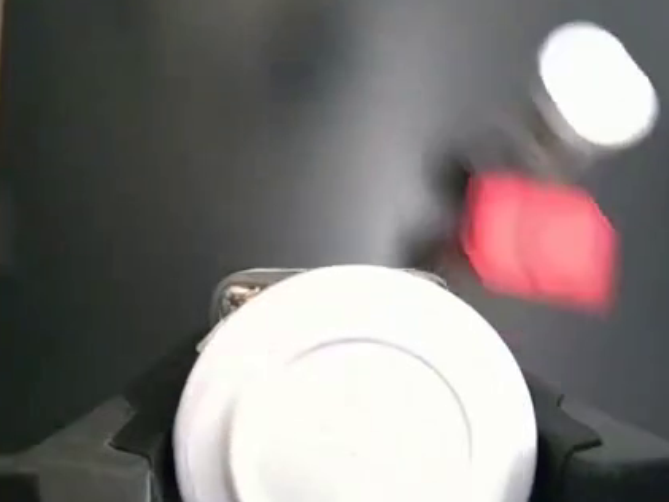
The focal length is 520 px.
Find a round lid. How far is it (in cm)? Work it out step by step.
Position in the image: (355, 432)
Edges: (180, 406), (531, 406)
Apparent size = 531 - 180 = 351 px
Actual size ≈ 4.9 cm
Depth = focal length · actual size / apparent size = 520 · 4.9 / 351 = 7.3 cm
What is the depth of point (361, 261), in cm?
33.8
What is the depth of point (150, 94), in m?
0.355
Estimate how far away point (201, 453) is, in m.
0.074
